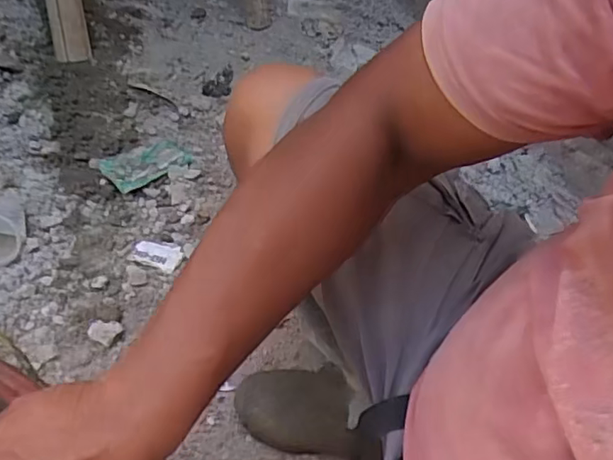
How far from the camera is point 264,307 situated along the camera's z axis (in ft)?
1.130

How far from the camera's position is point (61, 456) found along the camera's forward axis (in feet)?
1.077

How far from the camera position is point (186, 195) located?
3.518ft

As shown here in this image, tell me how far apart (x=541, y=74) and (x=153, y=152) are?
3.256 feet

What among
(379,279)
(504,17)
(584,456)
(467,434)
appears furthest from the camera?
(379,279)

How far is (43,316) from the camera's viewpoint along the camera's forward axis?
0.905 metres

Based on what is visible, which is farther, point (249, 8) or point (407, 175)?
point (249, 8)

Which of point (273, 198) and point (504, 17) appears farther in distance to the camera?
point (273, 198)

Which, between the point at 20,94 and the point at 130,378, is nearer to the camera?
the point at 130,378

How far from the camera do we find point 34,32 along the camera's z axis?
148.1cm

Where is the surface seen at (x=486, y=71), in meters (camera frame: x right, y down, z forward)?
(0.089, -0.078, 0.265)

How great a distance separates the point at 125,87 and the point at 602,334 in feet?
4.074

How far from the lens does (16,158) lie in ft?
3.781

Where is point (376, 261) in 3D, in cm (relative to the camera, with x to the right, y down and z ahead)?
(6.3, 2.8, 49.5)

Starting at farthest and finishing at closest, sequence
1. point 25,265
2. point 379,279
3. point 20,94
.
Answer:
point 20,94
point 25,265
point 379,279

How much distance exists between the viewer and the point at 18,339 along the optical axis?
0.878 meters

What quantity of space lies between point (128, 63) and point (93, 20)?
0.810 ft

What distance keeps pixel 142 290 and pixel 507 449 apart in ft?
2.438

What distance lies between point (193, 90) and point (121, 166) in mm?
278

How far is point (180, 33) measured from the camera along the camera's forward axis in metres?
1.473

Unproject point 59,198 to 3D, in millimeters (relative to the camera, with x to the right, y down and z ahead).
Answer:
(-449, -59, 1072)

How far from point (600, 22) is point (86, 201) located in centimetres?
98.2

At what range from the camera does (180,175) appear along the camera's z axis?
109.9cm
